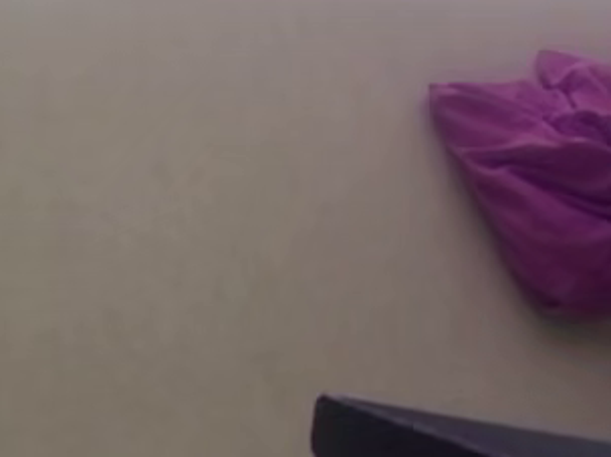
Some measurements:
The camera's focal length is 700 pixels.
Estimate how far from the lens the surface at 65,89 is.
37.4 cm

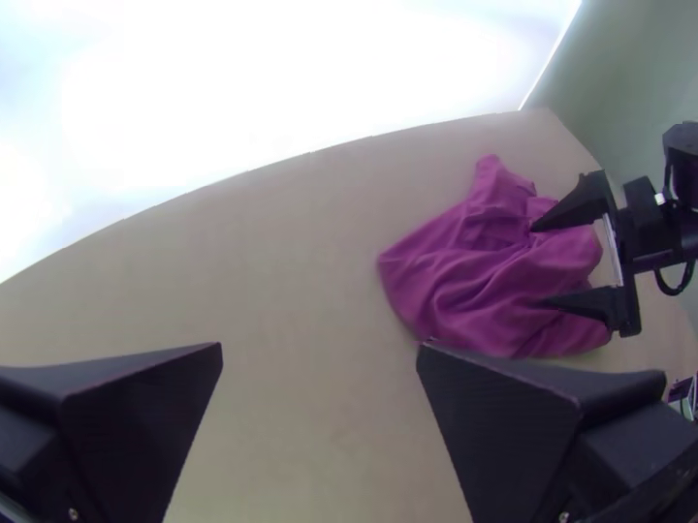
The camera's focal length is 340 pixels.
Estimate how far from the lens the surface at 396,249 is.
36.5 cm

